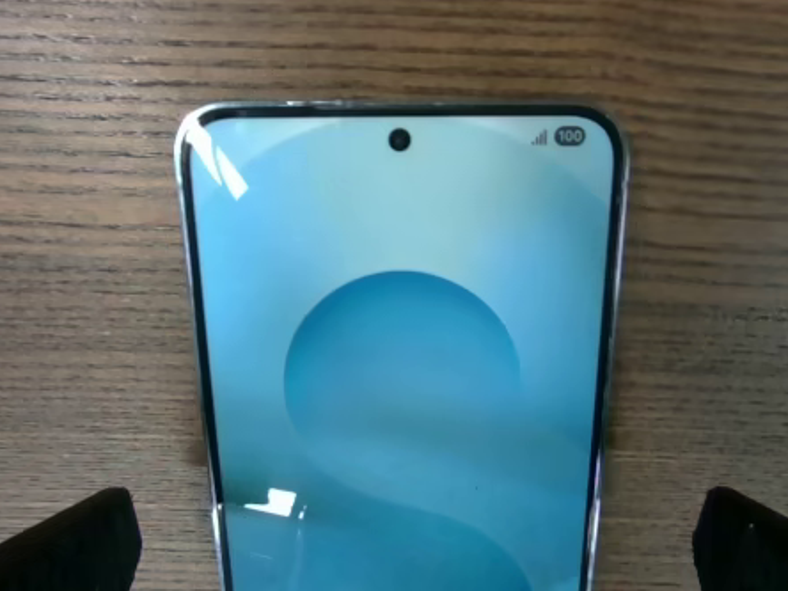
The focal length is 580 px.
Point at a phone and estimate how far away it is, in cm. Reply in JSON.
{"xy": [403, 228], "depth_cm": 9.4}
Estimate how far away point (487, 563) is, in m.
0.113
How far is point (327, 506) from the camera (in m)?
0.109
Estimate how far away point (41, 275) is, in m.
0.103
